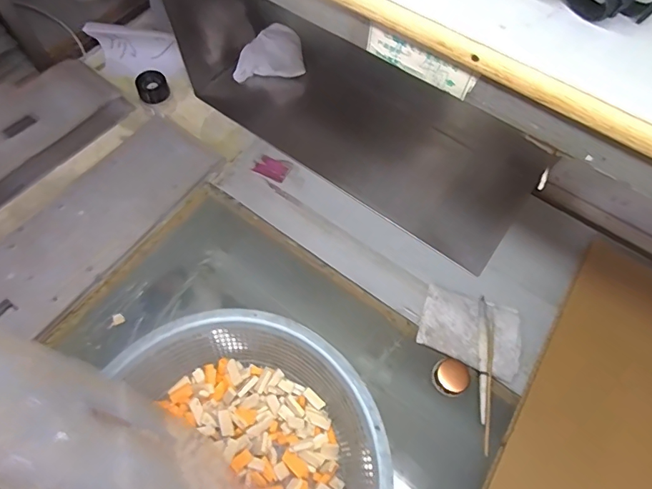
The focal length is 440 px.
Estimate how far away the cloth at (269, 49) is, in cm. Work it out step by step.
Edges: (233, 72), (305, 72)
True span across the line of sight ≈ 10.8 cm
Span in the image = 305 − 233 = 72 px
Distance = focal length × true span / span in the image = 440 × 10.8 / 72 = 66.0 cm
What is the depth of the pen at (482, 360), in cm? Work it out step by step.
Edges: (482, 297), (482, 425)
True span across the line of sight ≈ 13.8 cm
Span in the image = 425 − 297 = 128 px
Distance = focal length × true span / span in the image = 440 × 13.8 / 128 = 47.4 cm
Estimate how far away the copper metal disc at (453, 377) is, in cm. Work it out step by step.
Edges: (431, 377), (470, 377)
True span across the line of sight ≈ 4.2 cm
Span in the image = 470 − 431 = 39 px
Distance = focal length × true span / span in the image = 440 × 4.2 / 39 = 47.4 cm
